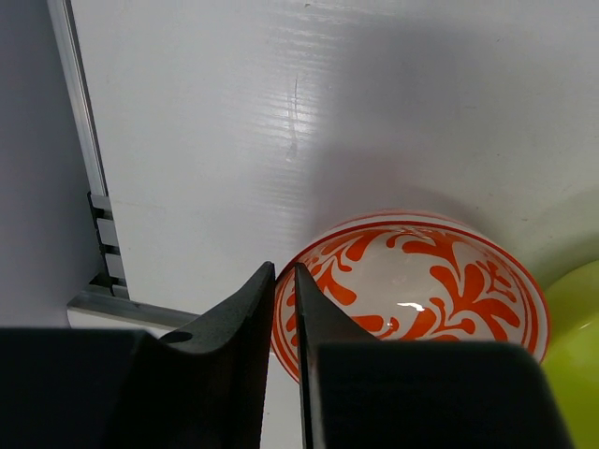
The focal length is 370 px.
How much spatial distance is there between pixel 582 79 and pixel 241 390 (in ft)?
0.56

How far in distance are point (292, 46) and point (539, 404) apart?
160 millimetres

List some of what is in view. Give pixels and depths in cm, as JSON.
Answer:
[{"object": "lime green bowl", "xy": [576, 355], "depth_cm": 18.2}, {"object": "metal rail", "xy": [87, 140], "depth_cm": 22.3}, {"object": "red-and-white bowl", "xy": [421, 281], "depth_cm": 18.5}]

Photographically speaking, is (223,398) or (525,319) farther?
(525,319)

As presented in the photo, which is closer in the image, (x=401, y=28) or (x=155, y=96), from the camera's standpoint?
(x=401, y=28)

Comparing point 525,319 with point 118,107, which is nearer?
point 525,319

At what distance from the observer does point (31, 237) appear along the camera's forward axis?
22.3cm

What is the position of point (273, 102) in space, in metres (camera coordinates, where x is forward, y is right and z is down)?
(0.172, -0.011, -0.058)

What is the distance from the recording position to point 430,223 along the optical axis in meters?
0.16

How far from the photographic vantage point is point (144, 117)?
0.19 metres

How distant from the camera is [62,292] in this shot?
25.8cm

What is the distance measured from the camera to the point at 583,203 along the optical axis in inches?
6.64

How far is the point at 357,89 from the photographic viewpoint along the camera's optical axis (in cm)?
16.2

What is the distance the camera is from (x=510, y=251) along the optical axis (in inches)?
7.36

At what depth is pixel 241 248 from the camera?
0.713ft

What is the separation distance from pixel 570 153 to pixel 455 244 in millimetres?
63

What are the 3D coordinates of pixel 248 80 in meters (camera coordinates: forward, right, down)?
(0.169, -0.023, -0.068)
